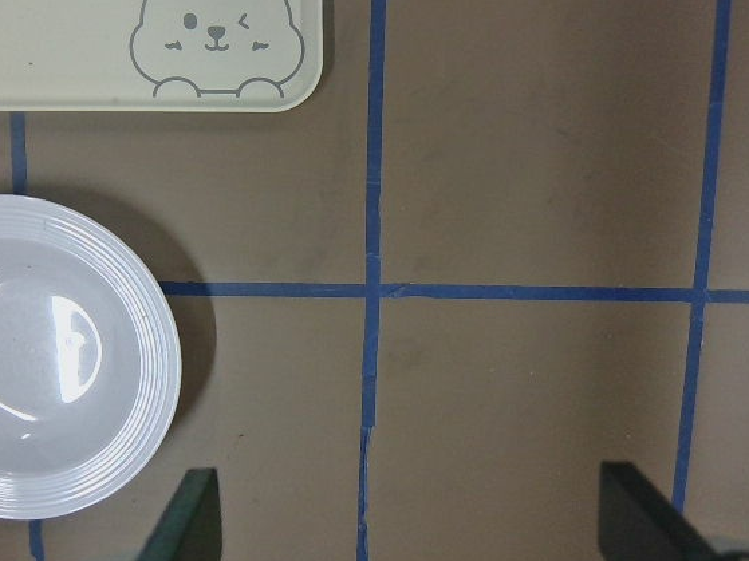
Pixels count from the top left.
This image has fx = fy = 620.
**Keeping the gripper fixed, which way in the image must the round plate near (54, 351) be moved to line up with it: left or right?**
Right.

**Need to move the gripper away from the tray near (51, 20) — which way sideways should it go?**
Right.

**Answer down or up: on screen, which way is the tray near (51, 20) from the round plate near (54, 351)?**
Up.

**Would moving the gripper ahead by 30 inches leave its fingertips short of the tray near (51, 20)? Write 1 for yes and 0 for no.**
0

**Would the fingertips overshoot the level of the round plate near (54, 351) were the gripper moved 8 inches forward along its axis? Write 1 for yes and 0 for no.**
0

